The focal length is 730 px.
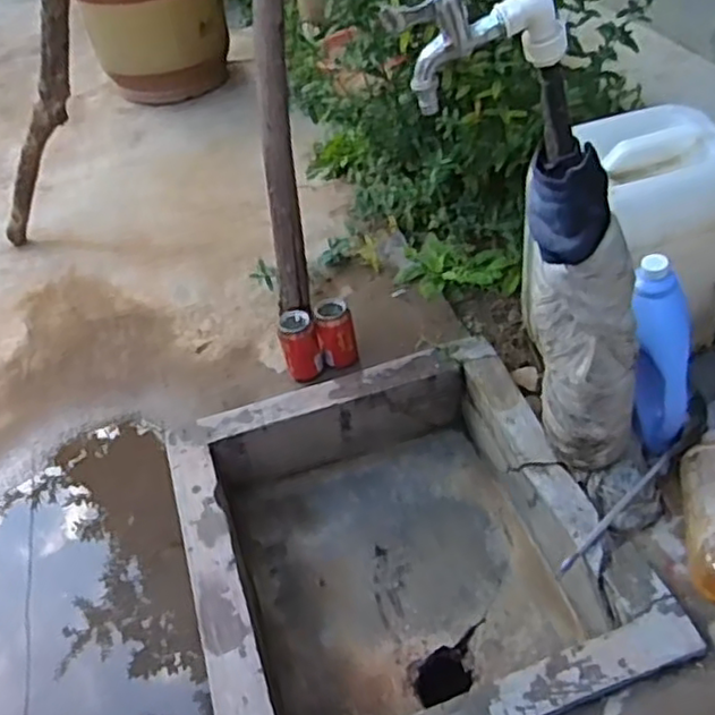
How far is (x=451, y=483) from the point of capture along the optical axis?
1.287 metres

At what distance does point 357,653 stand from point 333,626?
0.188 feet

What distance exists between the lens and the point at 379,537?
1209 mm

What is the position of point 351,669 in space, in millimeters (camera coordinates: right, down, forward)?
(-9, 451, 1022)

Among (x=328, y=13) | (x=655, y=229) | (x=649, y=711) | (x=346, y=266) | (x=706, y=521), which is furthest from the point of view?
(x=346, y=266)

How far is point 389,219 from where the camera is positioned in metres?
1.668

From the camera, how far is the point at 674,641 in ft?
2.740

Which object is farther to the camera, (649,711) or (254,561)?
(254,561)

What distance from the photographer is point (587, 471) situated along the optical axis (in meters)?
1.053

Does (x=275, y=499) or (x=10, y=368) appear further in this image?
(x=10, y=368)

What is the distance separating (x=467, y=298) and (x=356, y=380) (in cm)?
36.4

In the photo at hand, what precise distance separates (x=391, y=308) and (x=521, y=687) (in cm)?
84.6

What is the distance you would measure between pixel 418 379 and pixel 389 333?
7.61 inches

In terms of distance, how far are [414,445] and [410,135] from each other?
0.677 meters

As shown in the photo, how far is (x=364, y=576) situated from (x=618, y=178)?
0.721m

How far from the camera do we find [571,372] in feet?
3.006

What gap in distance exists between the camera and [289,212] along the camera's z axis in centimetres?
132.1

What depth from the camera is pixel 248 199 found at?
1.935m

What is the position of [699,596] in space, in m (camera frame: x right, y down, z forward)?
(0.454, 0.316, 0.927)

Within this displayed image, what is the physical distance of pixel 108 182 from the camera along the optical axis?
2.100 metres

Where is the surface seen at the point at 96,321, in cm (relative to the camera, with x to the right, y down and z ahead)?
(-54.3, -7.2, 157.1)

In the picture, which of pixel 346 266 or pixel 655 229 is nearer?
pixel 655 229

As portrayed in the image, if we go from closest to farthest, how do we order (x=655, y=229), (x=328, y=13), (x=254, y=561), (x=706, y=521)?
(x=706, y=521), (x=655, y=229), (x=254, y=561), (x=328, y=13)
